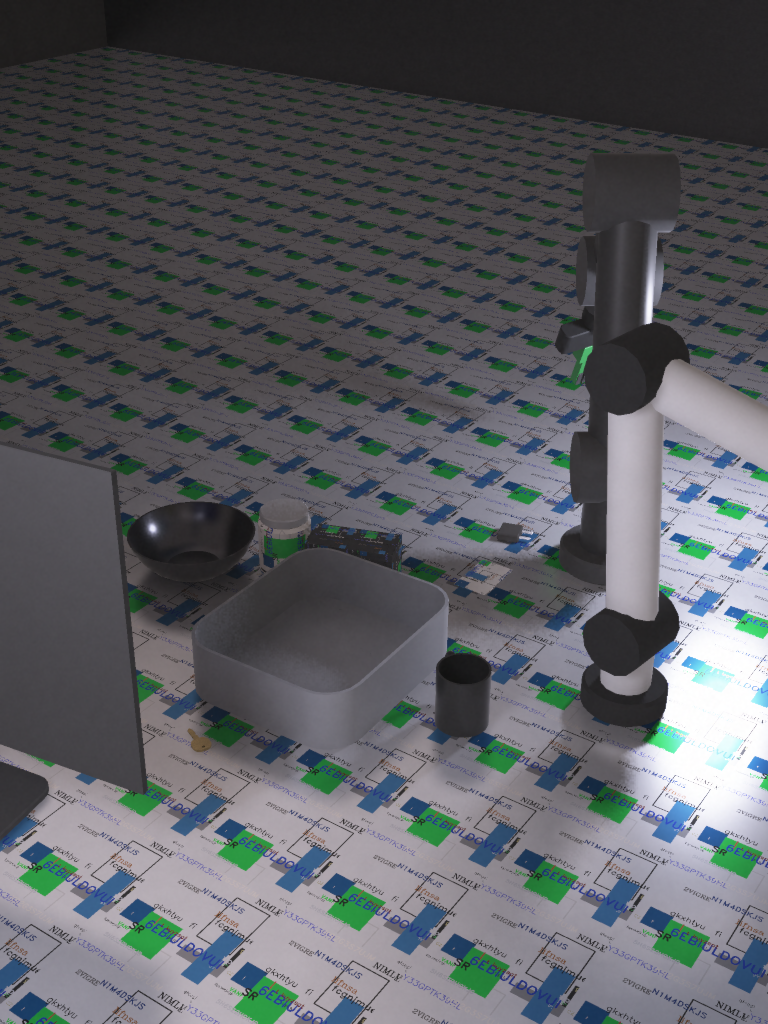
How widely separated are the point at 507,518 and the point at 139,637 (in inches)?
25.36

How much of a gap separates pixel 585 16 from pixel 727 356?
2149mm

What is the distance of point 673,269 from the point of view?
3.27 m

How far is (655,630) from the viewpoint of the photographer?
167.0cm

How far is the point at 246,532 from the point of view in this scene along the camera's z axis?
2.05 meters

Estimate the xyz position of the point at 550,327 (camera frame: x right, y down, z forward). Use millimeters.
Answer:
(362, -402, 2928)

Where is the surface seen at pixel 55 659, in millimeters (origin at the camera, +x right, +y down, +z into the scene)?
(-333, 150, 1364)

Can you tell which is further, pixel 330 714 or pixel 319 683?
pixel 319 683

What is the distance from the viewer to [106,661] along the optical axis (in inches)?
52.40

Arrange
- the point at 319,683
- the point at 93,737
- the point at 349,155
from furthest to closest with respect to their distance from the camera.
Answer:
the point at 349,155 > the point at 319,683 > the point at 93,737

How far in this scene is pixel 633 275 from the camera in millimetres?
1862

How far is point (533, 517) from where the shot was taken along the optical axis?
2190 mm

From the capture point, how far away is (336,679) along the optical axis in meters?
1.79

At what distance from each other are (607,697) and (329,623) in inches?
16.52

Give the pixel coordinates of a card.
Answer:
(483,577)

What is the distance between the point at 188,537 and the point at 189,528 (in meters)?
0.01

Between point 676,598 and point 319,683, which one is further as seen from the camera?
point 676,598

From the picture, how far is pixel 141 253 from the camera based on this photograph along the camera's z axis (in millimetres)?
3341

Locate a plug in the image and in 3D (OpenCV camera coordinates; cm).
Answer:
[512, 532], at (20.2, 3.2, 211.9)
